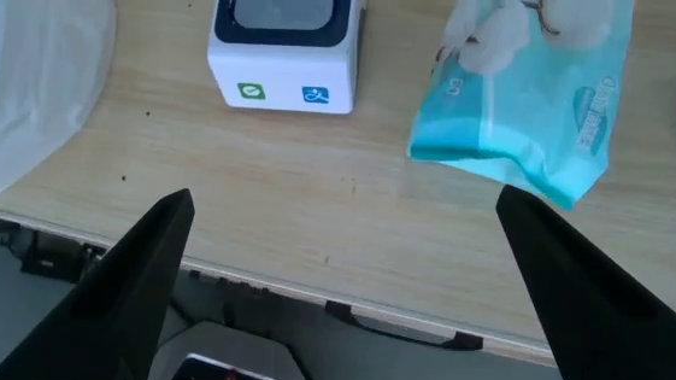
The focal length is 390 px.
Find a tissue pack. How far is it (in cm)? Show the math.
Pixel: (517, 114)
Edges: (439, 52), (616, 109)
Span in pixels = √((616 - 439)² + (109 - 52)²) = 186 px
Physical span ≈ 10.4 cm
Distance = focal length × physical span / span in pixels = 390 × 10.4 / 186 = 21.8 cm
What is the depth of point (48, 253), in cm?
122.4
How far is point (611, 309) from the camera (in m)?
0.078
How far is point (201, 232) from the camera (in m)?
0.265
